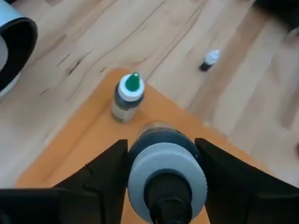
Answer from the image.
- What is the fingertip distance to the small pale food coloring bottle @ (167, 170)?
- Estimated at 1.3 in.
